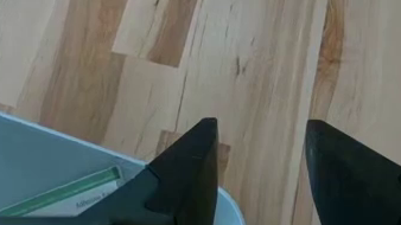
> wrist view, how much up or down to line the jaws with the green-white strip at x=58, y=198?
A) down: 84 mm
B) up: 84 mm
A
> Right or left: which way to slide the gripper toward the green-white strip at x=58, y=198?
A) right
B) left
B
